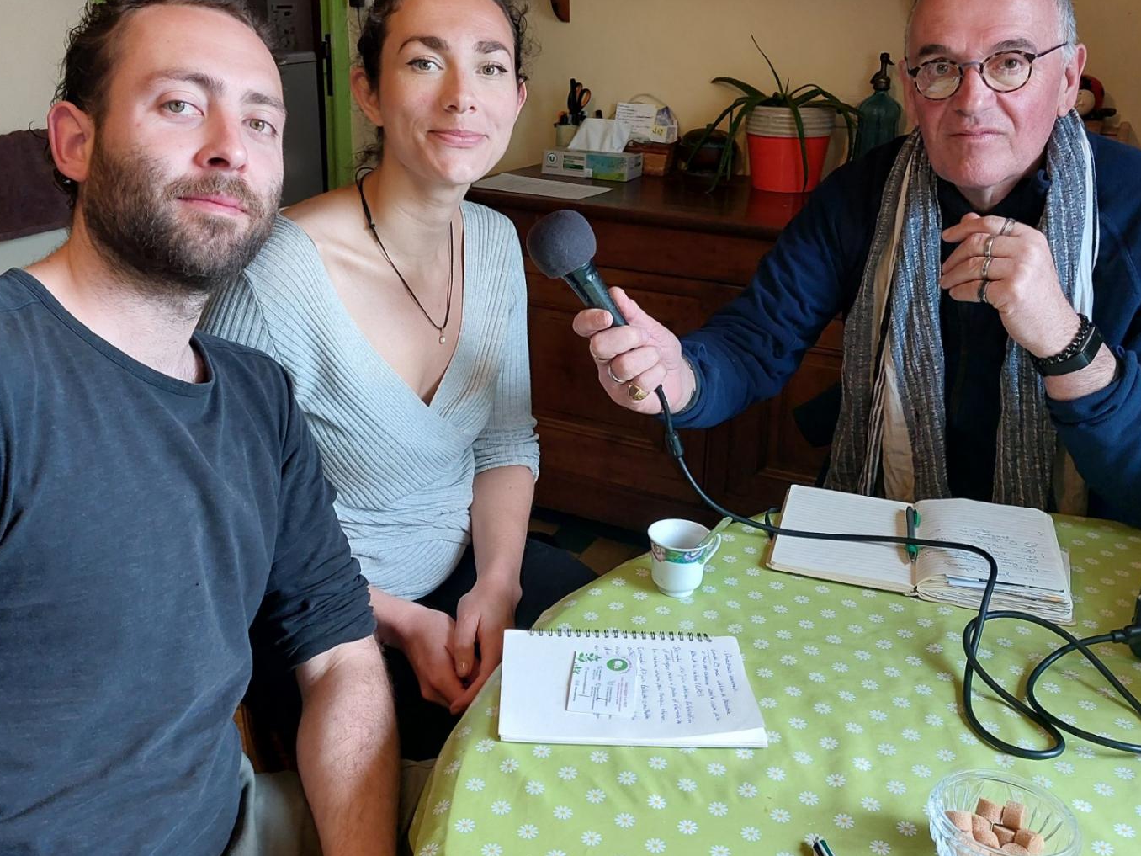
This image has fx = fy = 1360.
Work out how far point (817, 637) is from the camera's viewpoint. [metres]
1.17 metres, roughly.
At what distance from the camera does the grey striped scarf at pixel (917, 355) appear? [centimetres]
Looks like 158 centimetres.
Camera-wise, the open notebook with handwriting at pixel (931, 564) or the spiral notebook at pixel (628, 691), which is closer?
That would be the spiral notebook.
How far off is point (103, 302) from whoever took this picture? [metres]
The camera is 1.15 metres from point (103, 302).
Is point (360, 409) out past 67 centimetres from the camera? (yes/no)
yes
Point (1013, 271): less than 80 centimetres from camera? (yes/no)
no
